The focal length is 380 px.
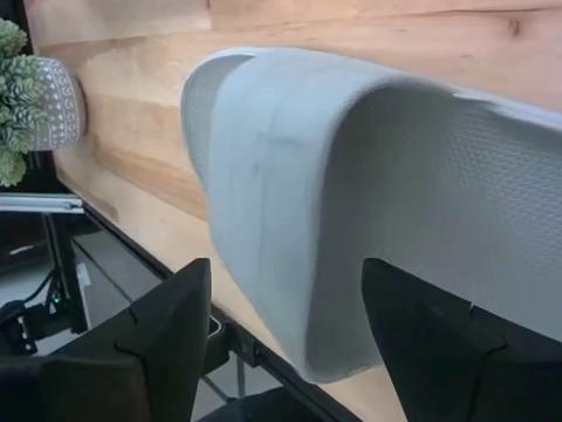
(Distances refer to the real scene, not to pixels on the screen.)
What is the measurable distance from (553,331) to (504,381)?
7.7 cm

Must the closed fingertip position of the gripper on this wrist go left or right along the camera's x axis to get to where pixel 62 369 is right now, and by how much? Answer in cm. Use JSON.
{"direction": "left", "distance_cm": 2.5}

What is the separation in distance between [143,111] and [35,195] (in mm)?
306

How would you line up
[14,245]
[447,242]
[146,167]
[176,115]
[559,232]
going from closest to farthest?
[559,232], [447,242], [176,115], [146,167], [14,245]

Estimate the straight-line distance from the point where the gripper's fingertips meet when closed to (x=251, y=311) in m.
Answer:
0.153

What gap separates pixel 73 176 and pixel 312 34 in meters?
0.421

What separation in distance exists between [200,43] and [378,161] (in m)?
0.147

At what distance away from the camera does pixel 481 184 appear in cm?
12.1

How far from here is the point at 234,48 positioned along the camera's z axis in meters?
0.169

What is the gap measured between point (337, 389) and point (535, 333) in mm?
158

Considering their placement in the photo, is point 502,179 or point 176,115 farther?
point 176,115

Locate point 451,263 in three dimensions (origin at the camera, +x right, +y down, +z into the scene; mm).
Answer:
(58, 18, 132)

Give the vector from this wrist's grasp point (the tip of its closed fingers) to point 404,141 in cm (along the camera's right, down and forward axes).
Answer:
(3.6, -4.0, 1.6)

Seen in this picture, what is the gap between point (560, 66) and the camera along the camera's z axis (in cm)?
10.9

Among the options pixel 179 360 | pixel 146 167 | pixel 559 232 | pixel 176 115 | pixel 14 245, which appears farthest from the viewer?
pixel 14 245

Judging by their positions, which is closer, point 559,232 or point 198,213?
point 559,232

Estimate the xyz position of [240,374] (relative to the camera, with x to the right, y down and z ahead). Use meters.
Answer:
(-0.029, 0.114, 0.265)

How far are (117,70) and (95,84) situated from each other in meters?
0.057

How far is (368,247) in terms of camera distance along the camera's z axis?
5.47 inches

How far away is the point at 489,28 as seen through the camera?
118 mm

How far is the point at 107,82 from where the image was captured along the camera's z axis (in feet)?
1.091

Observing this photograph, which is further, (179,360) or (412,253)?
(412,253)

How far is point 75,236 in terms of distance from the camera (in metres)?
0.542

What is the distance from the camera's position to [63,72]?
364 mm

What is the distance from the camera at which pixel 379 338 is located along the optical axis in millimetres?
98

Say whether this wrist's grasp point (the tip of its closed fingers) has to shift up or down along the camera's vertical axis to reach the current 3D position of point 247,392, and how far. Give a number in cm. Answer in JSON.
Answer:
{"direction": "down", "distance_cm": 10.9}

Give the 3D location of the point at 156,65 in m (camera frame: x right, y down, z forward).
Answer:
(-0.088, -0.103, 0.263)
